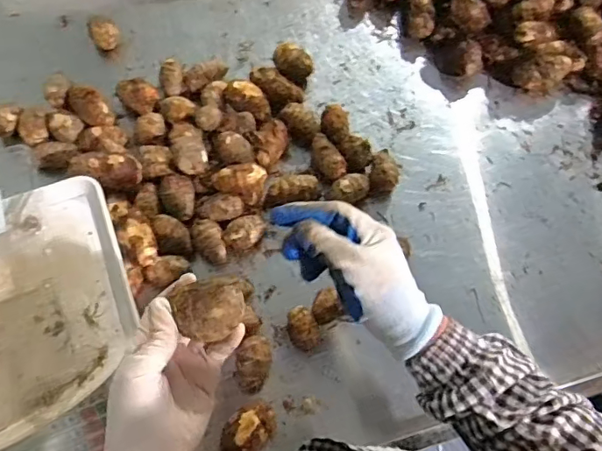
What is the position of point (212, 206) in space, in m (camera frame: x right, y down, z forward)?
(-0.110, -0.024, 0.642)

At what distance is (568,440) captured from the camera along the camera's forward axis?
37.6 centimetres

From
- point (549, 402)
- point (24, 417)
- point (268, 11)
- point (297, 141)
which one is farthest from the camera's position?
point (268, 11)

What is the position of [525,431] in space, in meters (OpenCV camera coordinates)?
(0.164, 0.150, 0.377)

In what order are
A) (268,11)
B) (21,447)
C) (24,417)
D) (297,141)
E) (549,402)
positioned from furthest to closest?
(268,11)
(297,141)
(21,447)
(24,417)
(549,402)

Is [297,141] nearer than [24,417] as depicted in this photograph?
No

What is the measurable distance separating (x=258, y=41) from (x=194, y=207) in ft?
0.970

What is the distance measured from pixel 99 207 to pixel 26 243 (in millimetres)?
77

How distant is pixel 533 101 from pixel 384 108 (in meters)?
0.229

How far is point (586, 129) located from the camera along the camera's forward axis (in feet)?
2.559

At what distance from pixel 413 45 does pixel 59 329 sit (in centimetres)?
65.2

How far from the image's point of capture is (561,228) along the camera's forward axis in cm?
70.4

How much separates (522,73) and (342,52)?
0.272 m

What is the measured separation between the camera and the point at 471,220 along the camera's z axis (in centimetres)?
70.6

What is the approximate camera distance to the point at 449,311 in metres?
0.648

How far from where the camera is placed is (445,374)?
0.406 metres

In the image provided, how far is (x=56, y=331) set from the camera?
0.491 metres

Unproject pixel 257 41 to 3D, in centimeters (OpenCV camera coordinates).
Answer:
(-6.7, -28.1, 78.6)

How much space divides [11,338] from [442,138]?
0.591 m

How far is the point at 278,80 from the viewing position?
0.709m

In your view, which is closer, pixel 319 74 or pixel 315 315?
pixel 315 315

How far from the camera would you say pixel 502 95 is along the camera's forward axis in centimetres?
78.1

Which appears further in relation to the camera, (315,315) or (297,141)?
(297,141)
